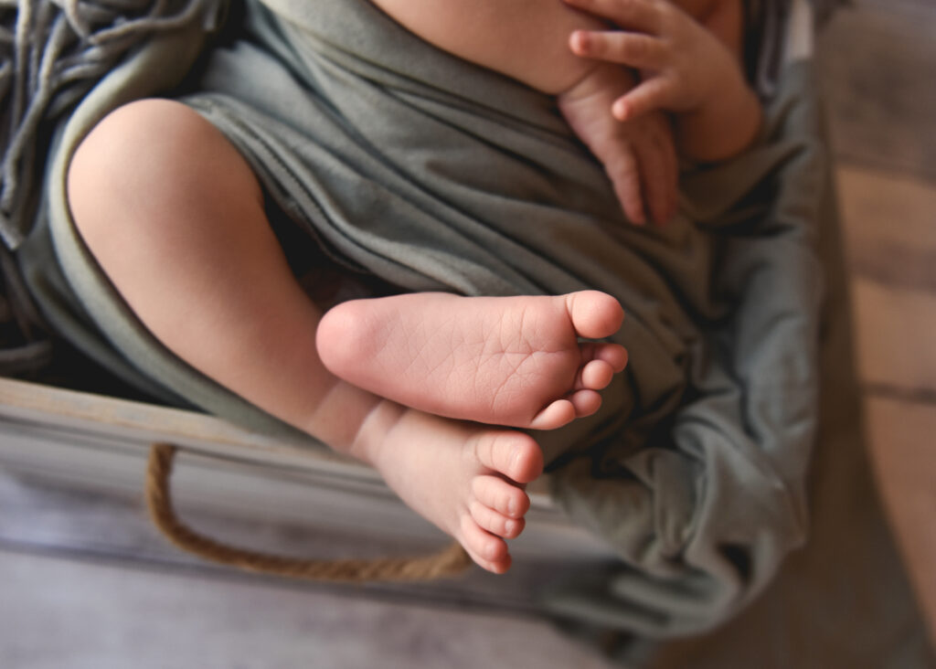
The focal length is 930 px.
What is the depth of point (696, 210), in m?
0.323
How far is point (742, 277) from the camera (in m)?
0.321
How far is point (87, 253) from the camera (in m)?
0.250
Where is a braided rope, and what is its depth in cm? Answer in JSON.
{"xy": [275, 561], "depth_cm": 27.6}
